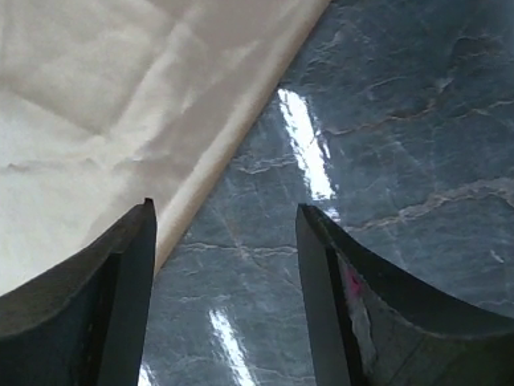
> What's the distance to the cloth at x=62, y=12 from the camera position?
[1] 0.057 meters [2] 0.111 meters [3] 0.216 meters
[3]
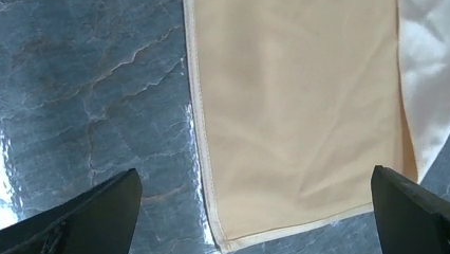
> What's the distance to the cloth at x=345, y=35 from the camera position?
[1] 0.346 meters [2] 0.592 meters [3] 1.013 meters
[1]
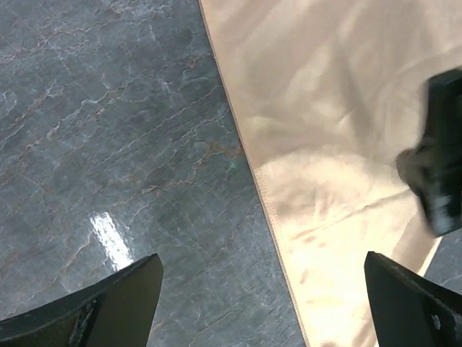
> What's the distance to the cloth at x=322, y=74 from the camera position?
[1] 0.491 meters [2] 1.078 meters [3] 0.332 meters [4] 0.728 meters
[3]
